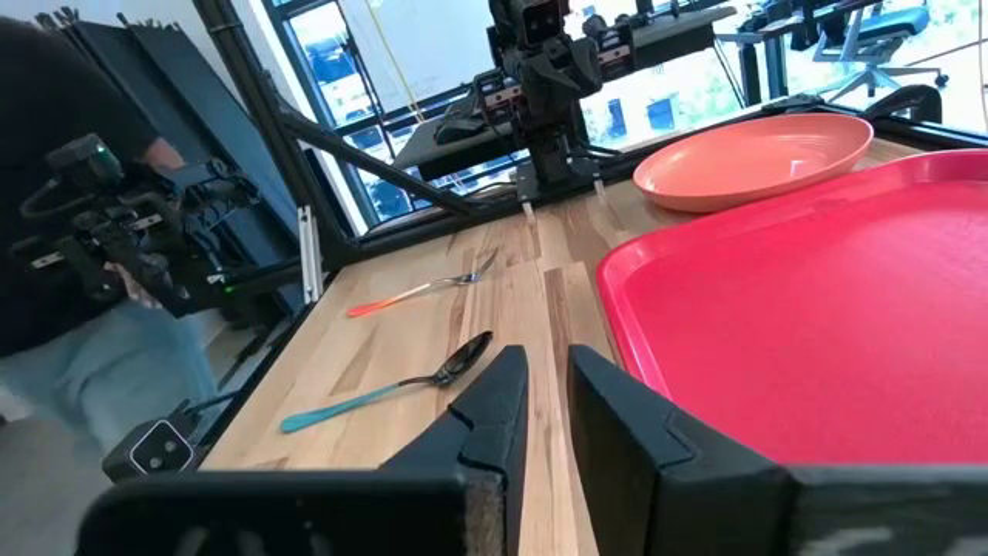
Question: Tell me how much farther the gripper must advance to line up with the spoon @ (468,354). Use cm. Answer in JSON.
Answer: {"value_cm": 27.2}

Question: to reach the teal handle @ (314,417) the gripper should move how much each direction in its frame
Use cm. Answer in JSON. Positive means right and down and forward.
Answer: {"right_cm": -17.5, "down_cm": 21.0, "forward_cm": 26.9}

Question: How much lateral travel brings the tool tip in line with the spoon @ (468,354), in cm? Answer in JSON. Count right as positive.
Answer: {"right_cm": -3.9}

